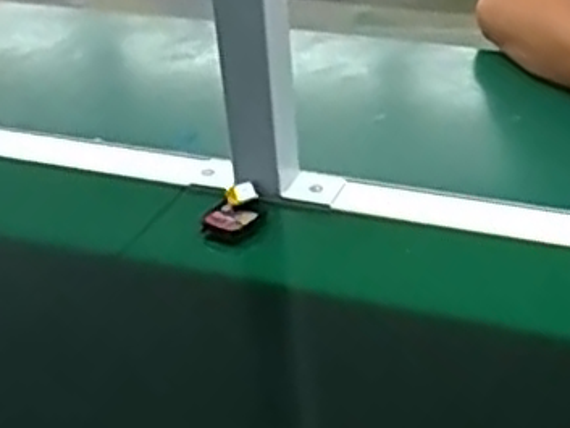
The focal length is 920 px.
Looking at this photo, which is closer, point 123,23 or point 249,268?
point 249,268

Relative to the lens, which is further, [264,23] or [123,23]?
[123,23]

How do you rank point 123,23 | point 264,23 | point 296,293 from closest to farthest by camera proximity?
1. point 264,23
2. point 296,293
3. point 123,23

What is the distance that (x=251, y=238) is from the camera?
69.4 cm

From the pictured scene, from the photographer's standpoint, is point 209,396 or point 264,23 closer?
point 264,23

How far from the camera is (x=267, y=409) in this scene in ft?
2.466

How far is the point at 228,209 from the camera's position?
2.272 ft

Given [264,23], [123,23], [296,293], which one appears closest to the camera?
[264,23]

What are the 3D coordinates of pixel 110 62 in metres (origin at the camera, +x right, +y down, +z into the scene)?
(-0.185, -0.160, 1.034)

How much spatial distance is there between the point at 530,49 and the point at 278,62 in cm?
29.5

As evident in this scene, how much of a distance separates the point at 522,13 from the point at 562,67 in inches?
3.31

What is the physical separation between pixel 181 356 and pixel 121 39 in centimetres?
43.9

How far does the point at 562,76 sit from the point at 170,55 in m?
0.419

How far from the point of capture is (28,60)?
1017mm

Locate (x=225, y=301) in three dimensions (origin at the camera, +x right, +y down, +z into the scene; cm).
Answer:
(-4.5, 6.7, 70.4)

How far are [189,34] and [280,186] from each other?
0.382m

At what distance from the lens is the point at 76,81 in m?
1.048

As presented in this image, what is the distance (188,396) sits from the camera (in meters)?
0.720

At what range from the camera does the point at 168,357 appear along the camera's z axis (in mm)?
701

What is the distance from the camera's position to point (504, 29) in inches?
34.93

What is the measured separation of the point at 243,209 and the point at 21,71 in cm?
43.5

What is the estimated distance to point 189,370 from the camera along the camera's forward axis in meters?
0.713

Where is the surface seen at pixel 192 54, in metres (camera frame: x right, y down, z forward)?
(-0.095, -0.166, 1.007)
